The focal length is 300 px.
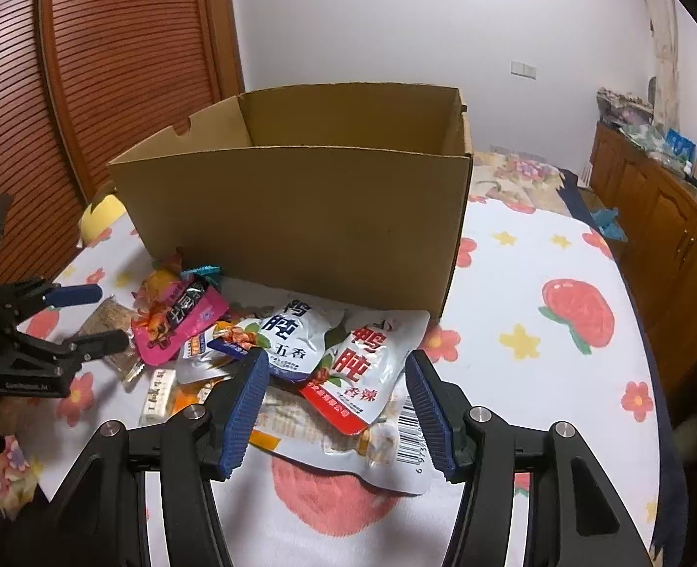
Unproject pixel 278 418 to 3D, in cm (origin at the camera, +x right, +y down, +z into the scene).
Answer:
(-3.8, 7.6, 15.5)

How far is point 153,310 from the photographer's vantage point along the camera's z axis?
0.654ft

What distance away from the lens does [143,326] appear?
19.4cm

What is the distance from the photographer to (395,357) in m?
0.172

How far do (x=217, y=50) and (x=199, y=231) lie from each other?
1.222 m

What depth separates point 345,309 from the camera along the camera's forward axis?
0.224 metres

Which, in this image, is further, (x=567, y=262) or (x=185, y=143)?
(x=185, y=143)

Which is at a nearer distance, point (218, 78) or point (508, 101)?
point (218, 78)

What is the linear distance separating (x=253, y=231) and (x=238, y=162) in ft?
0.177

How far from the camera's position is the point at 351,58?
1570 millimetres

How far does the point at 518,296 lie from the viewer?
22.1cm

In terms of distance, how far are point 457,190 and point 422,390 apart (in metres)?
0.094

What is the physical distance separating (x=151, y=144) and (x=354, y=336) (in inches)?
11.23

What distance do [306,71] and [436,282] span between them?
83.59 inches

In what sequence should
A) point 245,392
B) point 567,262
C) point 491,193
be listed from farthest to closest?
point 491,193 → point 567,262 → point 245,392

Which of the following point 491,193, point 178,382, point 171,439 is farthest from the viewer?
point 491,193

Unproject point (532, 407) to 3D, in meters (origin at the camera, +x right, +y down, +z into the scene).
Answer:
(0.118, 0.079, 0.155)

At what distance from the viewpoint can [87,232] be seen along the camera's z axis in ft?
1.620

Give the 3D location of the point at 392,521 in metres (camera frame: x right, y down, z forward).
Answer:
(0.024, 0.123, 0.120)

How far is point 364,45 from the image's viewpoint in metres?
1.484

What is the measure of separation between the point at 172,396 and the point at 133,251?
239 mm

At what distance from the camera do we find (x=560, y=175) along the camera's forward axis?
100.9 centimetres

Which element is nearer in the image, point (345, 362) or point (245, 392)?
point (245, 392)
